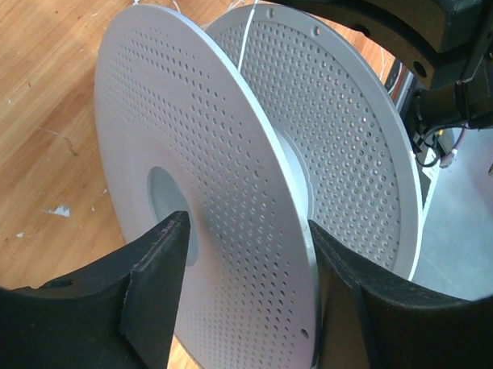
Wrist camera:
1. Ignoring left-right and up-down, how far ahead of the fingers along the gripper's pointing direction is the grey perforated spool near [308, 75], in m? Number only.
0.056
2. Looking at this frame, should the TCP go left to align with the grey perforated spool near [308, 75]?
no
